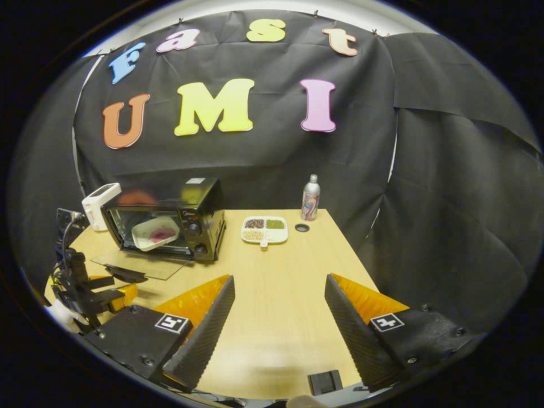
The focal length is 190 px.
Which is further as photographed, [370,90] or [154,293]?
[370,90]

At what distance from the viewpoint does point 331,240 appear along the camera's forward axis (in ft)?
1.879

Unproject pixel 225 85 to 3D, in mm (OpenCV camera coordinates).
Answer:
(-206, -589, 610)

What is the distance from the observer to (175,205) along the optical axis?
38.7cm

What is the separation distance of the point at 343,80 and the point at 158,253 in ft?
3.498

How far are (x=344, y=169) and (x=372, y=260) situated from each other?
2.107 feet

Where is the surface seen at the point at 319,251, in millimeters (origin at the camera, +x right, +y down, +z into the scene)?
(144, 163, 520)

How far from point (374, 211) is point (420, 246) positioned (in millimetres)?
365

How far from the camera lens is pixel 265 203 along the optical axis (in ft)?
2.722

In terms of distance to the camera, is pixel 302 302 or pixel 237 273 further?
pixel 237 273

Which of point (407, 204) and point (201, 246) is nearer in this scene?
point (201, 246)

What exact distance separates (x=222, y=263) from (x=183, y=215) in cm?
18.8

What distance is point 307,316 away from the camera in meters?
0.306

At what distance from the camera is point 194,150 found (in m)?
0.705

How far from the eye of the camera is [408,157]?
25.22 inches

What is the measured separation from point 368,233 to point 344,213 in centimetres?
24.8

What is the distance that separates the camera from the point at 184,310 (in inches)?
3.24

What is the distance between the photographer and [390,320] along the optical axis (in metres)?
0.058

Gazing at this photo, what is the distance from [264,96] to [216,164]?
401mm

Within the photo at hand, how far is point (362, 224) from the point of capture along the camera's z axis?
921 millimetres

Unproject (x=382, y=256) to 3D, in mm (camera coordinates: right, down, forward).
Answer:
(619, 330, 832)
